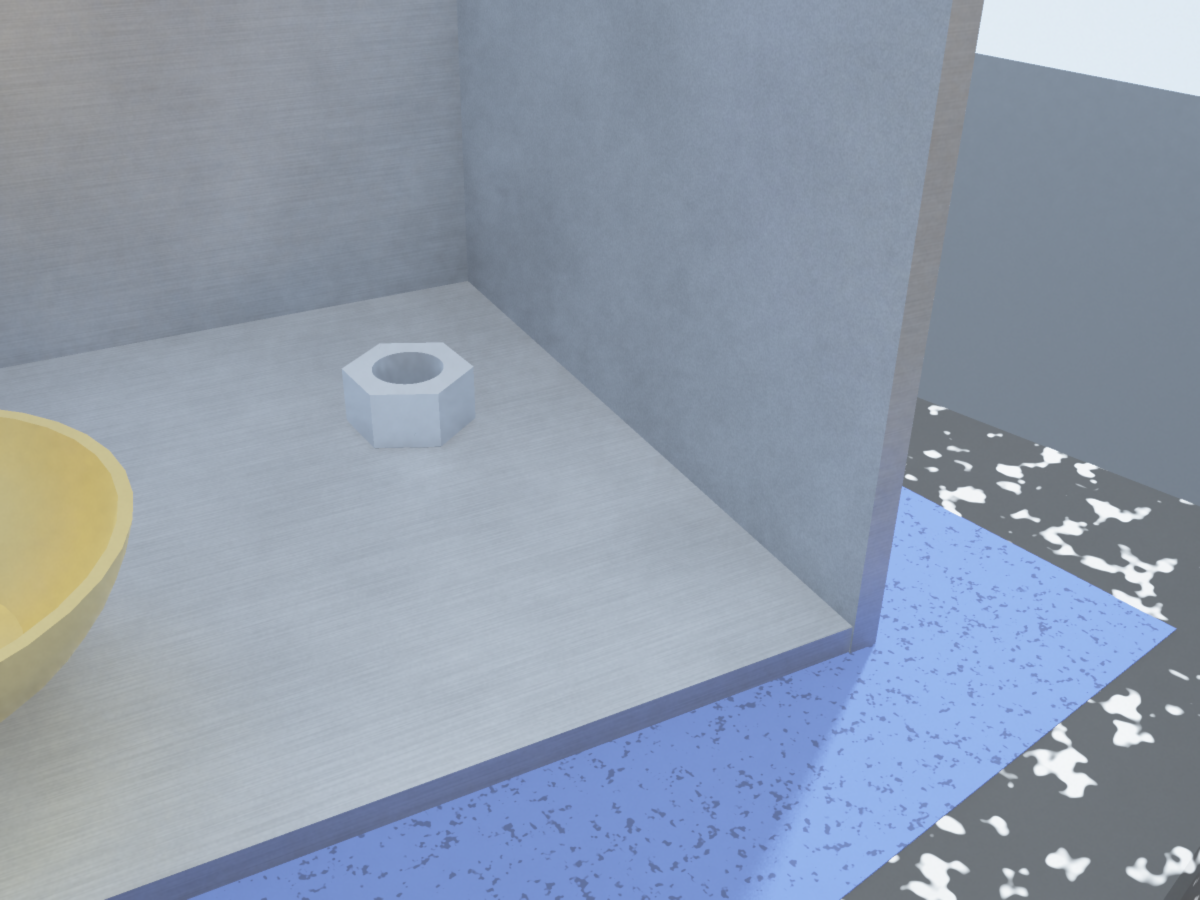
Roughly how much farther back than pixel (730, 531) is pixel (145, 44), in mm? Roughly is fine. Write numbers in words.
forty-seven millimetres
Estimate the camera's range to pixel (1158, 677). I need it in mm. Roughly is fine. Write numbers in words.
two hundred seventy-eight millimetres
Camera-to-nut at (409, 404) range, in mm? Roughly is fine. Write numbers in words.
three hundred thirty-seven millimetres
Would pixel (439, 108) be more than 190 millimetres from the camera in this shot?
yes
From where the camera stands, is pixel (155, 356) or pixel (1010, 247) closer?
pixel (155, 356)
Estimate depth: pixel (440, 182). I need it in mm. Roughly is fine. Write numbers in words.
four hundred twenty-three millimetres
